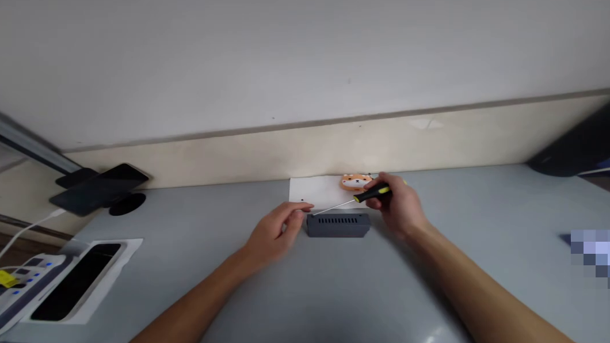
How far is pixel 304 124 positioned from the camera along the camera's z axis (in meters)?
0.354

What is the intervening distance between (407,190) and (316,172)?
222 mm

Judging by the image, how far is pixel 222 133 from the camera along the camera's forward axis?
363mm

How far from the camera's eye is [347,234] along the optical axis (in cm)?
29.8

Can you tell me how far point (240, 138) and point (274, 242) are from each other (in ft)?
0.895

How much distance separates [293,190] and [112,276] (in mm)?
408

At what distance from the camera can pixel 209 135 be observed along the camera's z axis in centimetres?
36.4

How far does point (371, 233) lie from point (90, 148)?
62.1cm

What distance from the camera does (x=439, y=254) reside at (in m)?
0.239

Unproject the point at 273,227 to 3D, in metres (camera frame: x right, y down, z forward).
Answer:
(-0.049, 0.112, 0.263)

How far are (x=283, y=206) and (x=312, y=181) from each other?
0.169 metres

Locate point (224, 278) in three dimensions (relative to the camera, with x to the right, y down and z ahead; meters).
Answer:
(-0.115, 0.200, 0.234)

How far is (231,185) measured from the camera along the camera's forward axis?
456 mm

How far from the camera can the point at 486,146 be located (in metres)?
0.467

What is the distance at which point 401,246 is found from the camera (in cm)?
28.7

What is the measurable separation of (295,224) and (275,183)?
0.684 feet

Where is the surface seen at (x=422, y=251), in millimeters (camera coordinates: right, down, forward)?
(155, 142, 255)

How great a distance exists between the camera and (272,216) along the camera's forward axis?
0.910ft
